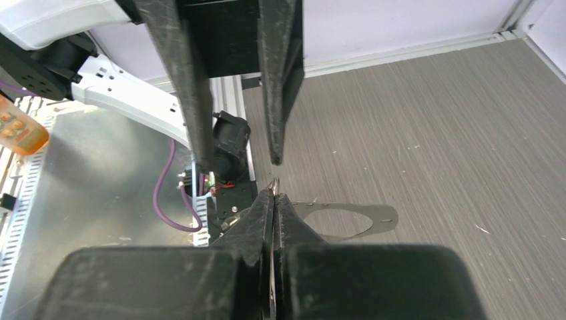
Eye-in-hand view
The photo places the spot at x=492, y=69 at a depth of 66.9 cm.
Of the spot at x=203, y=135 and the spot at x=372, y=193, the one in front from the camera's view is the spot at x=203, y=135.
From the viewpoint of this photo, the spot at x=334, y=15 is 66.7 cm away.
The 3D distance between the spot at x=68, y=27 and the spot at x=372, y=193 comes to 50.5 cm.
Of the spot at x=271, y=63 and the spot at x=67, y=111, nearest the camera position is the spot at x=271, y=63.
